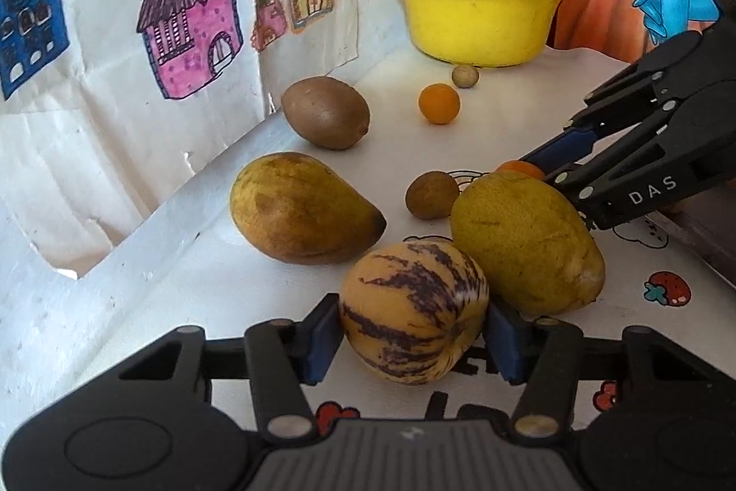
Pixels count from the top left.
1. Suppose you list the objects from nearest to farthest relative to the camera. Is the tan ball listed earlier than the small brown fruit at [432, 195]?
No.
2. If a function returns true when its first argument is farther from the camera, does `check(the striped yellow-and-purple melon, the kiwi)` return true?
No.
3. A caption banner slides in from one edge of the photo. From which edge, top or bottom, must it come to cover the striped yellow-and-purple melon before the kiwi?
Bottom.
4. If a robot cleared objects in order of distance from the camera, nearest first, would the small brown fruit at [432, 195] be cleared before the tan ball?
Yes.
